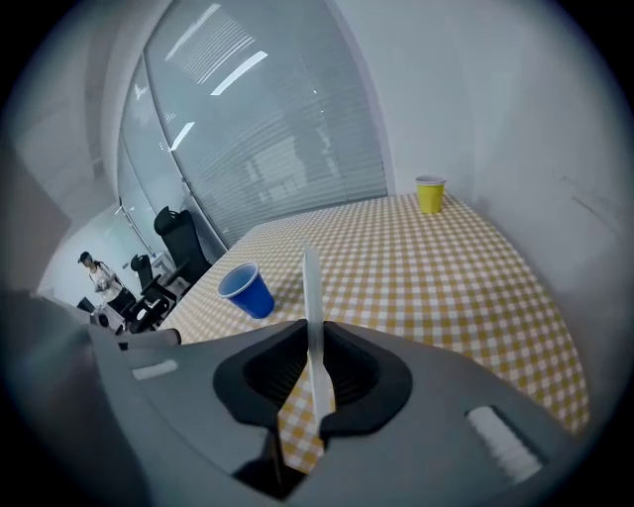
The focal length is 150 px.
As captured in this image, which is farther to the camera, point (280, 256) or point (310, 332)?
point (280, 256)

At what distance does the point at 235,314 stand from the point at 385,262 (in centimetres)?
28.5

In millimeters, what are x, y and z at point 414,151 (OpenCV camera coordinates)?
(281, -280, 340)

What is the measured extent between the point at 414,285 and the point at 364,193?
405mm

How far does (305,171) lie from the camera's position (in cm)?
51.7

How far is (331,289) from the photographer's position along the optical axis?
227mm

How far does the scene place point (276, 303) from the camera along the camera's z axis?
0.241 meters

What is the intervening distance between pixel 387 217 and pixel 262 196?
545 mm

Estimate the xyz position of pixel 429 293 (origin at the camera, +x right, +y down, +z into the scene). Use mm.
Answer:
(143, 58, 159)

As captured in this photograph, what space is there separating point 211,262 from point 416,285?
5.077 feet

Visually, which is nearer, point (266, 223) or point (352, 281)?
point (352, 281)

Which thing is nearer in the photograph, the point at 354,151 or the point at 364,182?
the point at 354,151

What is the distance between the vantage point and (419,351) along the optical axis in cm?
6.0

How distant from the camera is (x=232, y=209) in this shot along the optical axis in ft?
2.463

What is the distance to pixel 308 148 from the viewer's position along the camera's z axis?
460 millimetres

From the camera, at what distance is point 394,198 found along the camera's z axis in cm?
41.8

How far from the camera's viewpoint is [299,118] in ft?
1.321
